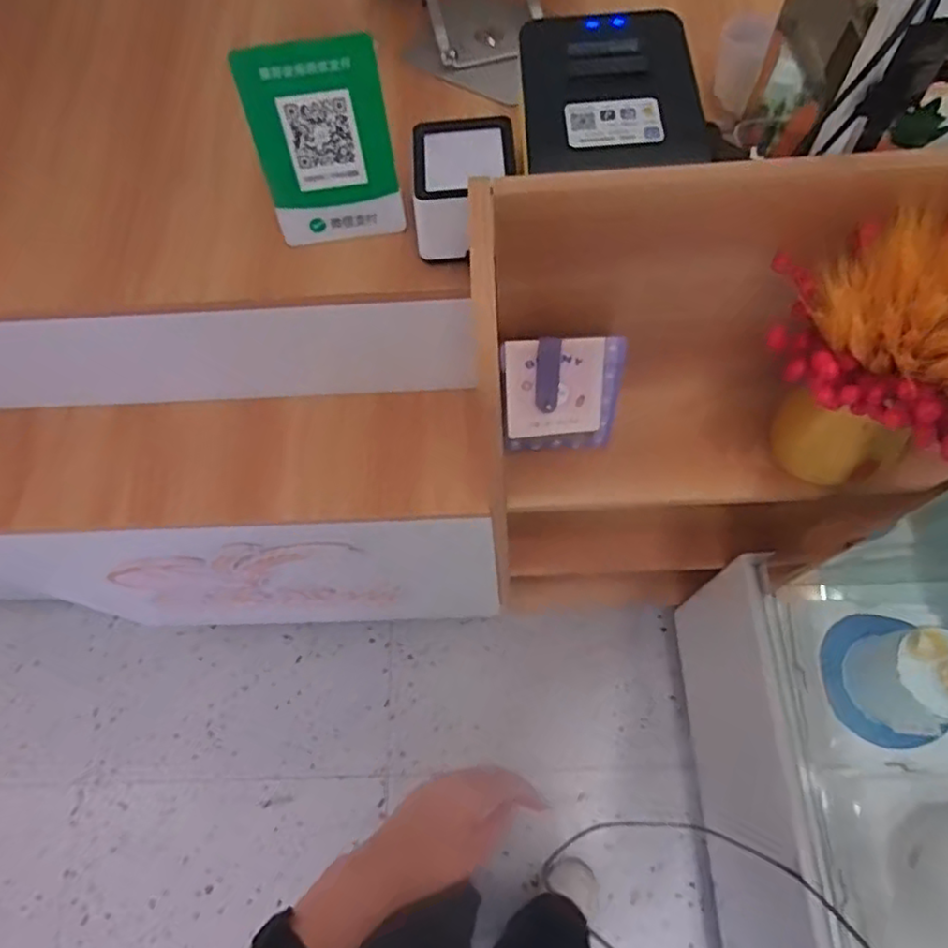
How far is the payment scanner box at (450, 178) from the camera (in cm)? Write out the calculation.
Edges: (463, 120), (463, 260)
Physical size ~ 12.4 cm
Size in pixels = 260 - 120 = 140 px
Focal length ~ 650 px
Distance = focal length * physical size / size in pixels = 650 * 12.4 / 140 = 57.6 cm
